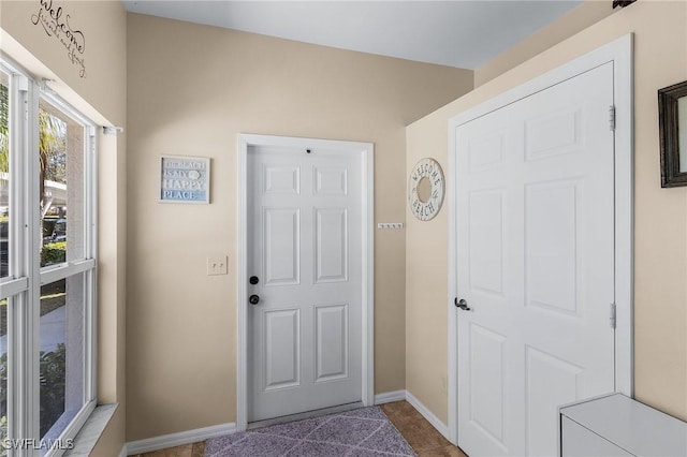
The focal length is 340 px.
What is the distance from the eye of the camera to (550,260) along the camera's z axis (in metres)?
1.54

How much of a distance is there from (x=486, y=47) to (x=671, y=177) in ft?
6.19

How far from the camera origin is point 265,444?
220cm

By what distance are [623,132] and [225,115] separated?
7.02ft

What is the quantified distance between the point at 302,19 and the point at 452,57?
4.10ft

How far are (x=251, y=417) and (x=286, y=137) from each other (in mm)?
2004

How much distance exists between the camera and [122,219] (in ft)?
6.74

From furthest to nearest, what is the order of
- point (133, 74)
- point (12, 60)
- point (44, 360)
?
point (133, 74) > point (44, 360) > point (12, 60)

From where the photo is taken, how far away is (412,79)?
9.18 feet

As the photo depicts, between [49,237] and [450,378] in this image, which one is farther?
[450,378]

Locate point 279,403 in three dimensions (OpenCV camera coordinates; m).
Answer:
(-0.46, 1.28, 2.50)

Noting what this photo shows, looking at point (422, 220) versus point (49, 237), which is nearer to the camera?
point (49, 237)

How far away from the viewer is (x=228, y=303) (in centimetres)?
232

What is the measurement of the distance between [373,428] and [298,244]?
4.53ft

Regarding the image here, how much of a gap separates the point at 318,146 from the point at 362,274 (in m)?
1.03

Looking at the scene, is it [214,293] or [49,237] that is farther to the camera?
[214,293]

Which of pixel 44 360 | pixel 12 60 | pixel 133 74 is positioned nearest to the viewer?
pixel 12 60

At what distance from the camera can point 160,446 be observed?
7.14 feet

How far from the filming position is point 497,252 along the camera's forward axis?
1.84 metres

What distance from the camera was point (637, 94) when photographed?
122 centimetres

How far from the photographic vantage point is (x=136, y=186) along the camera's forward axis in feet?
7.01

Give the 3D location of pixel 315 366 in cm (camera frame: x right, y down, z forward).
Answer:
(-21, 104, 259)

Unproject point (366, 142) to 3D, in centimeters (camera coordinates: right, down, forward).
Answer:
(18, -67, 265)
